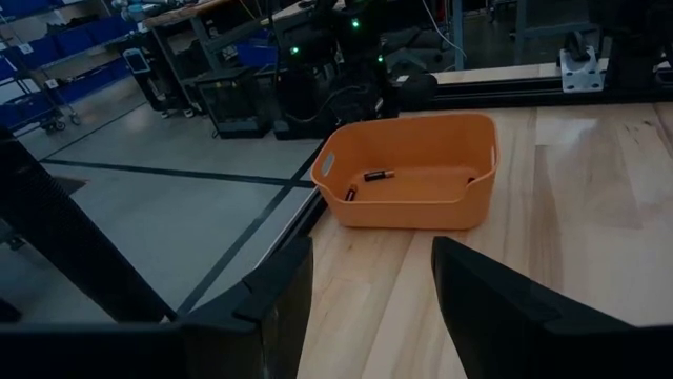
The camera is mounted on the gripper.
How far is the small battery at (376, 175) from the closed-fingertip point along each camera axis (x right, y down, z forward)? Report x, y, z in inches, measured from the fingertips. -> (1.7, -1.7, 14.6)
